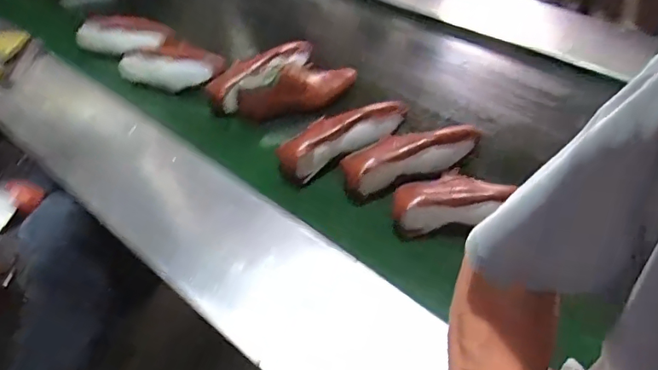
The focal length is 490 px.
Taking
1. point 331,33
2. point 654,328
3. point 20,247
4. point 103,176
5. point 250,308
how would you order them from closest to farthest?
point 654,328 → point 250,308 → point 20,247 → point 103,176 → point 331,33

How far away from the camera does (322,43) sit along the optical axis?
5.077 ft

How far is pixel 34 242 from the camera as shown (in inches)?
36.44

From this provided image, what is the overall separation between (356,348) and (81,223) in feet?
2.013

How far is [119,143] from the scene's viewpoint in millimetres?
1382

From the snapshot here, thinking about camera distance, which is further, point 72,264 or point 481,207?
point 72,264

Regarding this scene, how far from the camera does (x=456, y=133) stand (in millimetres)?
930

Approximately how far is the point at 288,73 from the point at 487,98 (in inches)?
18.37

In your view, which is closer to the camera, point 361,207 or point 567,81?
point 361,207

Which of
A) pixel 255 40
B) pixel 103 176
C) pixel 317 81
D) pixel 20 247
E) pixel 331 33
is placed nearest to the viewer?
pixel 20 247

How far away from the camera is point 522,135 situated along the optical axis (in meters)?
0.964

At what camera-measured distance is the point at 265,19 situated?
5.699 feet

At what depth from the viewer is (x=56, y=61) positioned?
129.1 cm

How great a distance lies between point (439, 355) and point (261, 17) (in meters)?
1.387

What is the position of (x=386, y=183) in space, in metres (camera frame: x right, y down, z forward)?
(0.109, -0.002, 0.933)

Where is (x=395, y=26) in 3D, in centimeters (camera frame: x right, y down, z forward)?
(19.1, -45.1, 140.6)

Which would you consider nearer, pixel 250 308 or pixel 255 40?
pixel 250 308

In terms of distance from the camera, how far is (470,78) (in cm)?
118.0

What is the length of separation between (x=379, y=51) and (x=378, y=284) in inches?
35.02

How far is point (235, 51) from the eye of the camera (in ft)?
6.588

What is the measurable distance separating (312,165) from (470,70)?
0.499 meters

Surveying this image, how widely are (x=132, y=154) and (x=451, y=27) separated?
95.1 centimetres

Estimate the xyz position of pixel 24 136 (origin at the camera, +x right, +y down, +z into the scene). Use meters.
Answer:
(-0.788, -0.125, 1.274)
